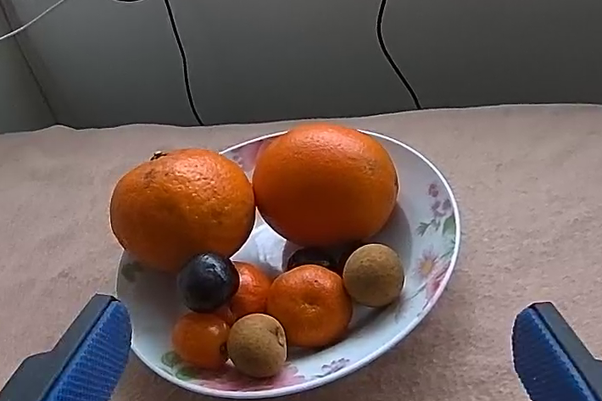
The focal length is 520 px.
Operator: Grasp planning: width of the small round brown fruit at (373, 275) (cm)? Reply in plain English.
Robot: The real width of the small round brown fruit at (373, 275) is roughly 2.6 cm.
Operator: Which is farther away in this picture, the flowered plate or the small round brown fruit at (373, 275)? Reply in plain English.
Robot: In terms of distance to the camera, between the flowered plate and the small round brown fruit at (373, 275) the larger belongs to the flowered plate.
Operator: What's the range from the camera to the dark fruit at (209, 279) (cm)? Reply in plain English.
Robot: In this image, the depth of the dark fruit at (209, 279) is roughly 20.6 cm.
